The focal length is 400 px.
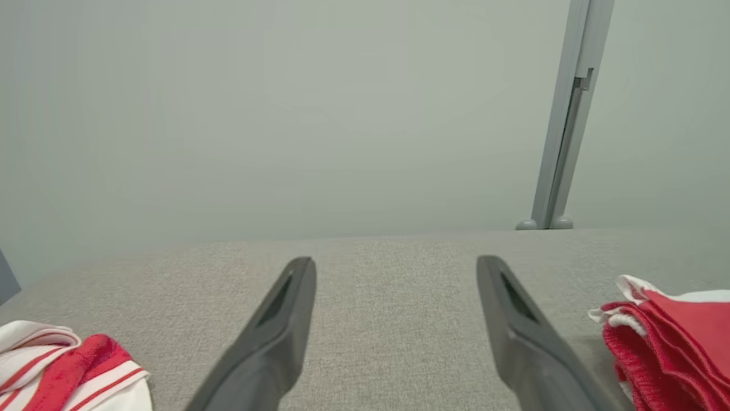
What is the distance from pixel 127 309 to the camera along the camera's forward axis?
0.325m

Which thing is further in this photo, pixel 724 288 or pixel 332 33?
pixel 332 33

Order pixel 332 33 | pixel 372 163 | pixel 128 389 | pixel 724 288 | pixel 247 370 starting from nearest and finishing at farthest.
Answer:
1. pixel 247 370
2. pixel 128 389
3. pixel 724 288
4. pixel 332 33
5. pixel 372 163

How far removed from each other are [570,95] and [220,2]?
53.7 centimetres

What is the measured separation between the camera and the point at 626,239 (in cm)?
39.5

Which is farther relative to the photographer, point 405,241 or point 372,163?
point 372,163

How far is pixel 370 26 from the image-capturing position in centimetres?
60.1

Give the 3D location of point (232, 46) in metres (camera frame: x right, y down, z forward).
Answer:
(-0.185, -0.223, 0.612)

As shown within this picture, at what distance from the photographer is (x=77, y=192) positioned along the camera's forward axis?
2.289ft

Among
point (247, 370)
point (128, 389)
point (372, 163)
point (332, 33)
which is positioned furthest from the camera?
point (372, 163)

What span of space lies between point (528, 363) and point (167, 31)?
2.198 feet

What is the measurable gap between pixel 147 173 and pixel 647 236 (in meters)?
0.711

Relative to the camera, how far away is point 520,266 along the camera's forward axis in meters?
0.348

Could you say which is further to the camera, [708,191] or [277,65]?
[708,191]

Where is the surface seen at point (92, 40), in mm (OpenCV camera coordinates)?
(-375, -227, 608)

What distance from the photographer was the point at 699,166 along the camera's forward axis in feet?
2.228

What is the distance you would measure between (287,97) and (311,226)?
0.218 meters

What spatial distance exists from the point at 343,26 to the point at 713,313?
554 mm

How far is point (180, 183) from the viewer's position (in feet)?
2.276

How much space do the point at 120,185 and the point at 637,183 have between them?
0.892 m

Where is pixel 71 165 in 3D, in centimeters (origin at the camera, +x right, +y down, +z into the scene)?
(-45.9, -6.1, 68.0)

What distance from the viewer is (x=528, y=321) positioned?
0.078 m

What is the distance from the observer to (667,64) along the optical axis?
61.5 centimetres
